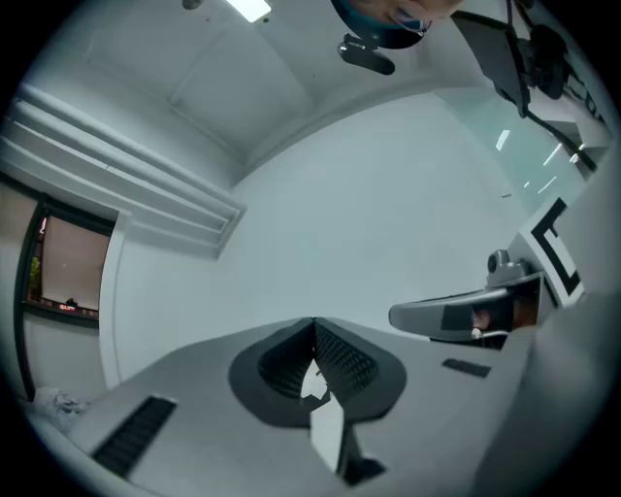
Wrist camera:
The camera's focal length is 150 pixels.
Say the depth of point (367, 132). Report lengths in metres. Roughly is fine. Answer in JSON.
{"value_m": 0.96}

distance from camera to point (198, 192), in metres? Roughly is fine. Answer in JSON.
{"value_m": 1.09}

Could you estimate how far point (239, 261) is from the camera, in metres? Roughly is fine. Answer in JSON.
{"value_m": 1.20}

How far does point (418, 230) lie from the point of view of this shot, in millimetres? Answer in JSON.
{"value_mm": 623}

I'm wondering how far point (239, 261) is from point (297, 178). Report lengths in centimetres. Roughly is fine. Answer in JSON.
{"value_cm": 87}

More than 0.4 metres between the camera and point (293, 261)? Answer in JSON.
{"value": true}

